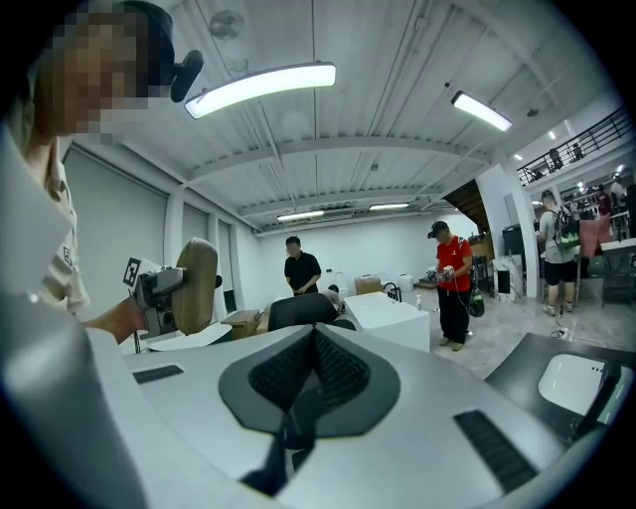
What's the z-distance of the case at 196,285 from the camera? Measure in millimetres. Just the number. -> 201
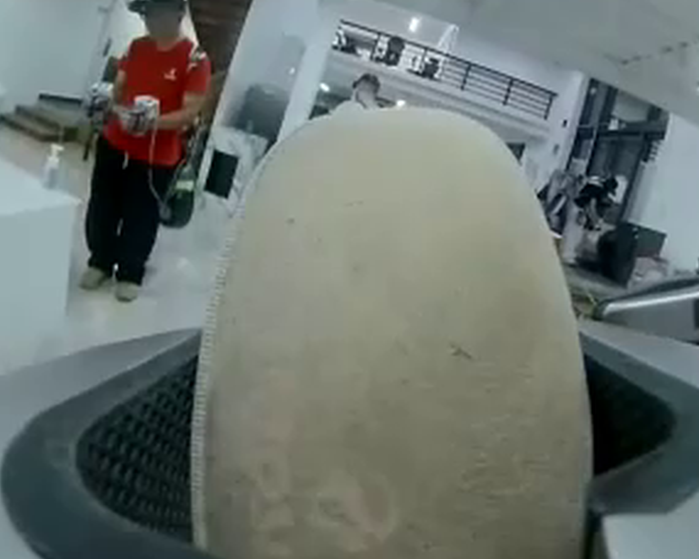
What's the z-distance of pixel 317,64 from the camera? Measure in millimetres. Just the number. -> 3388
